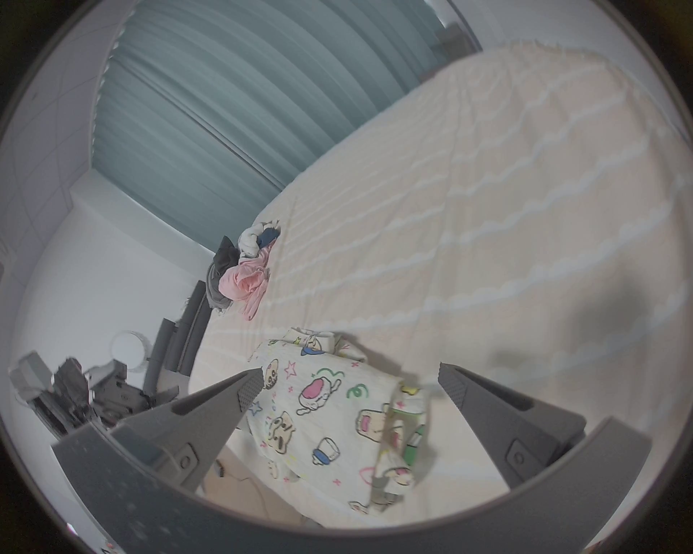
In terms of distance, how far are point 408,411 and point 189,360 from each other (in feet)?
8.51

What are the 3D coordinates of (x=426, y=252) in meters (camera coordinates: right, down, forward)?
(0.103, -0.032, 0.228)

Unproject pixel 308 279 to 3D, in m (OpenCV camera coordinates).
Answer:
(-0.081, 0.005, 0.391)

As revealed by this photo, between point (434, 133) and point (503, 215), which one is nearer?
point (503, 215)

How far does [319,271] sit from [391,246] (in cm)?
16.3

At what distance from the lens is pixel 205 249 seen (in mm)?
2204

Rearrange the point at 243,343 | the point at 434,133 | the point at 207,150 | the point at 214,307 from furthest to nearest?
the point at 207,150 → the point at 214,307 → the point at 243,343 → the point at 434,133

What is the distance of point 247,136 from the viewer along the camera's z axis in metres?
1.16

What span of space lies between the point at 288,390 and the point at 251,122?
5.595 ft

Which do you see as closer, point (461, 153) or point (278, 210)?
point (461, 153)

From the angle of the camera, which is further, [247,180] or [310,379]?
[247,180]

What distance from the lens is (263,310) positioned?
46.9 cm

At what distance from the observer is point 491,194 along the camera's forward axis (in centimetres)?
18.7

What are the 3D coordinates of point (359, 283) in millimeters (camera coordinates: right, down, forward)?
(20, 9, 284)

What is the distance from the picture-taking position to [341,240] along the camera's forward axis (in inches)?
14.93

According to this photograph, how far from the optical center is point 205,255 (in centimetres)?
219.3

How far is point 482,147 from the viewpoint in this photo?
0.22 m

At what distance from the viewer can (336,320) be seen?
0.28 meters

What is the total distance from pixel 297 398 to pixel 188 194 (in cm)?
236.7

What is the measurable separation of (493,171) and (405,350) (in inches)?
10.42

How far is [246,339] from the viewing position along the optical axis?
0.47 meters

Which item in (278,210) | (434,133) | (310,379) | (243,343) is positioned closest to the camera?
(310,379)

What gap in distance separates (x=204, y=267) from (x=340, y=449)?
110.66 inches
